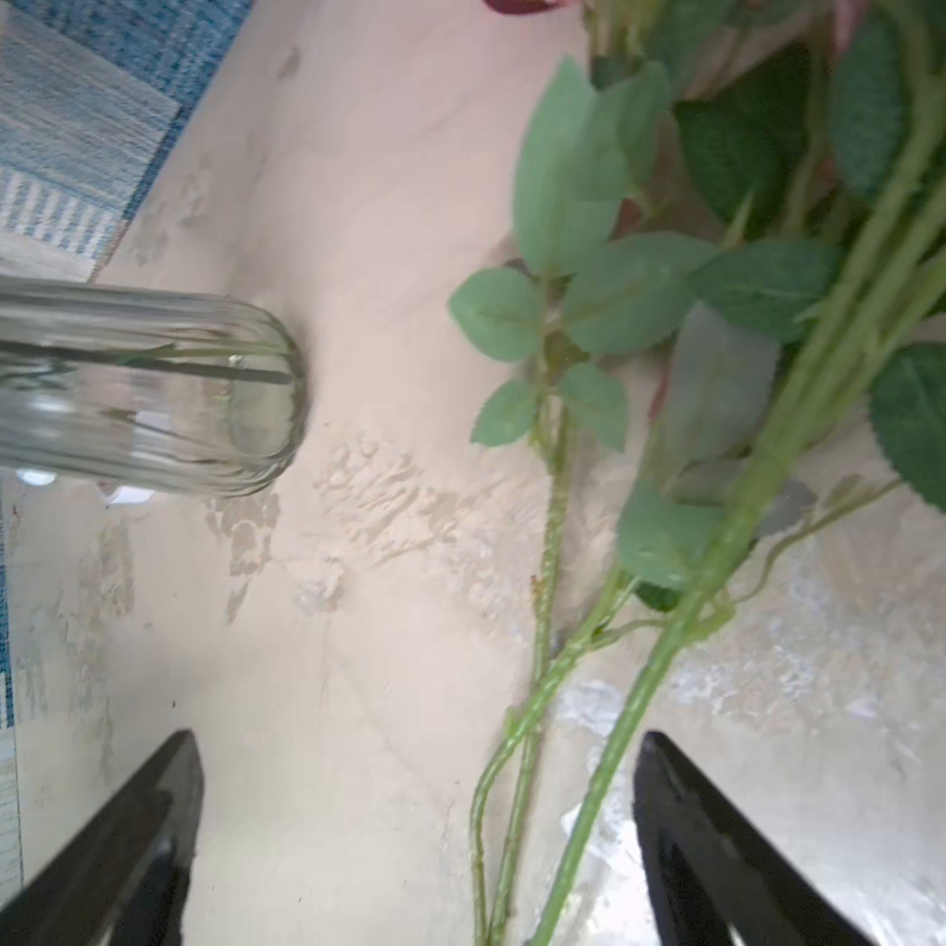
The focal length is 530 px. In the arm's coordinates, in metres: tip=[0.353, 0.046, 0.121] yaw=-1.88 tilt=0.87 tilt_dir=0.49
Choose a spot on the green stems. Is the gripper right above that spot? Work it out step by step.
Green stems: pixel (529, 761)
Where the gripper would land: (647, 662)
Error right in the picture ≈ -0.045 m
Error up in the picture ≈ -0.041 m
Picture right, in the arm's axes = (cos(yaw), sin(yaw)) = (cos(-1.88), sin(-1.88)) = (-0.304, -0.953)
Picture up, in the arm's axes = (-sin(yaw), cos(yaw)) = (0.953, -0.304)
Move = error right * picture right + error up * picture up = -0.045 * (-0.304, -0.953) + (-0.041) * (0.953, -0.304) = (-0.025, 0.055) m
New position = tip + move = (0.353, 0.046) + (-0.025, 0.055) = (0.328, 0.101) m
Length of the move = sqrt((-0.025)^2 + 0.055^2) = 0.060 m
Lined up (within 0.02 m)? 0.060 >= 0.02, so no
